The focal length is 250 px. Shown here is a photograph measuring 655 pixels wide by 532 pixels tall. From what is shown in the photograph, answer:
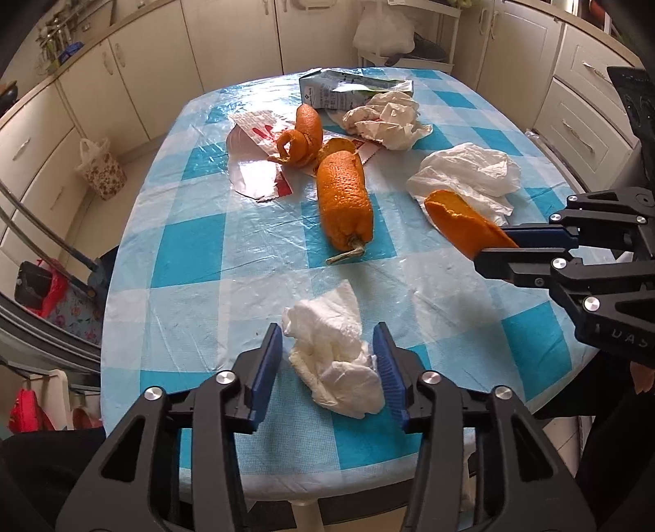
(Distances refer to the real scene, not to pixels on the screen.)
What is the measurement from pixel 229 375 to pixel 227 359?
0.05 meters

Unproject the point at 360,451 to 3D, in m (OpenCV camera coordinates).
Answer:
(0.016, 0.088, 0.095)

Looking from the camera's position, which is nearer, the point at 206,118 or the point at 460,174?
the point at 460,174

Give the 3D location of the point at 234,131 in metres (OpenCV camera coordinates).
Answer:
(-0.091, -0.133, 0.214)

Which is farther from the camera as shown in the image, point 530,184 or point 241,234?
point 530,184

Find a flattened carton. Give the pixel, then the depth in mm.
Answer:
[327,88], 221 mm

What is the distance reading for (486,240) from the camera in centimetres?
11.2

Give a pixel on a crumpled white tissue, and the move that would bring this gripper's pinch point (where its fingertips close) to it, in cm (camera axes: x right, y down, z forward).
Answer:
(331, 360), offset (0.3, 0.5, -2.8)

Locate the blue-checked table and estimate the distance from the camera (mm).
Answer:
[196,246], 161 mm

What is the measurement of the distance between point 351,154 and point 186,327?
0.16m

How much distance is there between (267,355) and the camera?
93 mm

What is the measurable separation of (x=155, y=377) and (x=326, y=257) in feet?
0.42

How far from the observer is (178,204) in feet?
0.60

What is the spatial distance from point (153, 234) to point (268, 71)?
1.07 metres

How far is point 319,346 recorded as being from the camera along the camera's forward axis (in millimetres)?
105

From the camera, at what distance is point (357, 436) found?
0.10 meters

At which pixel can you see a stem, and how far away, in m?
[355, 251], 0.132 m

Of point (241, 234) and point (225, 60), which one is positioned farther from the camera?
point (225, 60)

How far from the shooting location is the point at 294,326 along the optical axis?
110mm

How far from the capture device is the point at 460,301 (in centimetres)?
13.5

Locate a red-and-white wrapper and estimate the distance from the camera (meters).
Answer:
[253,163], 0.204 meters

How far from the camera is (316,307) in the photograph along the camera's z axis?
108 mm
